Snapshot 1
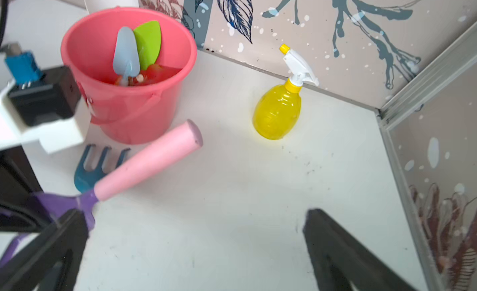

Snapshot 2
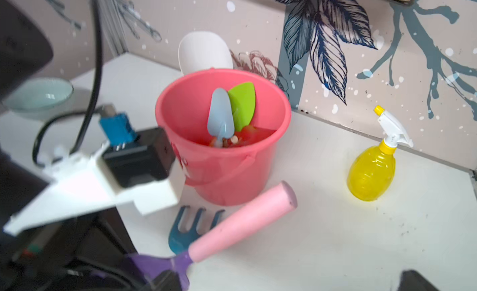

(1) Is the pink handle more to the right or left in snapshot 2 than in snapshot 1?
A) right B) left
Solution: A) right
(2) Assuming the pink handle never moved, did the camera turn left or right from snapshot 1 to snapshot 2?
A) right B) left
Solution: B) left
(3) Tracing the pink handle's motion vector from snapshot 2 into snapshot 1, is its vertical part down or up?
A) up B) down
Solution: A) up
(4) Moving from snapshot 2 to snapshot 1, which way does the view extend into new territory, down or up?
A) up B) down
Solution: B) down
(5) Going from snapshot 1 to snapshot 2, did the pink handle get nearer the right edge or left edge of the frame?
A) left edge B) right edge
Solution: B) right edge
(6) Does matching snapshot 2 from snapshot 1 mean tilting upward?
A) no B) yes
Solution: B) yes
